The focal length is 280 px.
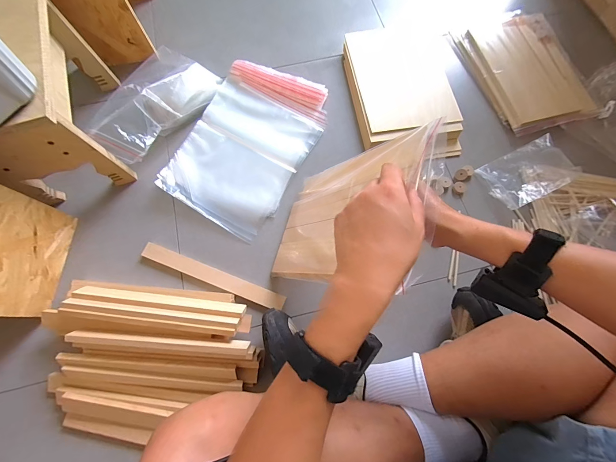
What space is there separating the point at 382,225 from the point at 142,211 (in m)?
0.55

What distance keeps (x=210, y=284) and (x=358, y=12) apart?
82.2 centimetres

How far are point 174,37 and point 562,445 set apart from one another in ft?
3.50

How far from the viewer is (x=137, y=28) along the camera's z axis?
65.4 centimetres

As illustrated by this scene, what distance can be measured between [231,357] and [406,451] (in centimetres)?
28.1

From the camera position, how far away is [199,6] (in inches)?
30.98

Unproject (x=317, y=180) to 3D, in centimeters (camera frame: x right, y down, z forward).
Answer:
(1.8, -10.1, 56.9)

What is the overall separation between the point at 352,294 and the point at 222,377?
14.11 inches

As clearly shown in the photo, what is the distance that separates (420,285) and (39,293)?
72.1cm

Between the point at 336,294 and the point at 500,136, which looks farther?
the point at 500,136

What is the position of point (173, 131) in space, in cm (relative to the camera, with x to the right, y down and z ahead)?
(-30.9, -22.9, 65.1)

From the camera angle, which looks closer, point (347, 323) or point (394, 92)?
point (347, 323)

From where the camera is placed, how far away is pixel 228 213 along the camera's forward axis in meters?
0.59

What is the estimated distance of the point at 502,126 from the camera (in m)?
0.67

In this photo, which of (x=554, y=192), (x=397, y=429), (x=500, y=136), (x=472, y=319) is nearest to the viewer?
(x=397, y=429)

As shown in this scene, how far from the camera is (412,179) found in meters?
0.34

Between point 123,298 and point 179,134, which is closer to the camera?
point 123,298

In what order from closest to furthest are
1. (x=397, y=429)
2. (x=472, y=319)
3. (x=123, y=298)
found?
(x=397, y=429) < (x=472, y=319) < (x=123, y=298)

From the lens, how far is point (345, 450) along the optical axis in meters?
0.33

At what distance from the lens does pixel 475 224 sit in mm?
305

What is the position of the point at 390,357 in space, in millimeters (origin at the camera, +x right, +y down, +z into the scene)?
(148, 227, 507)

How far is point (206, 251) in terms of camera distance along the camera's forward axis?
0.57 metres

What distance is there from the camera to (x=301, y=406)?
220 millimetres
